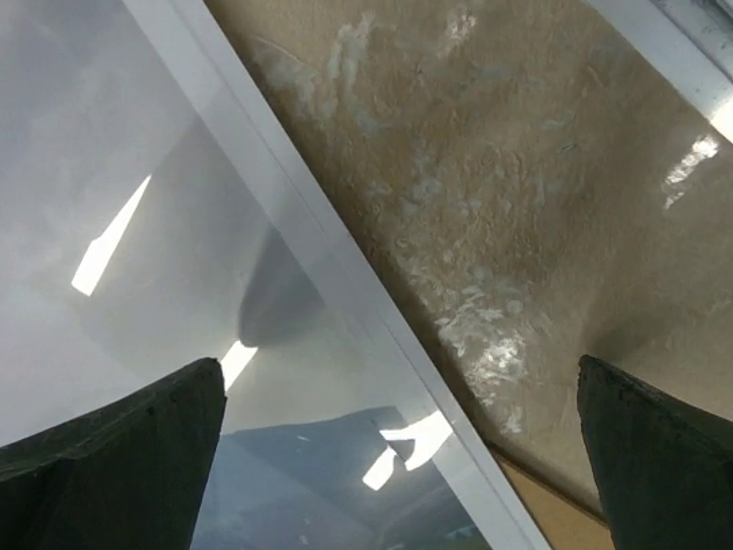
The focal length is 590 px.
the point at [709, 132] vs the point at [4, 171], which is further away The point at [4, 171]
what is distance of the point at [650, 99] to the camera ~0.121 m
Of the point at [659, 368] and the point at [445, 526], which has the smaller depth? The point at [659, 368]
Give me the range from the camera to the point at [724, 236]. ~0.129 m
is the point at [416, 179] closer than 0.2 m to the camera Yes
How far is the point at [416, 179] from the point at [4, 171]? ~0.108 m
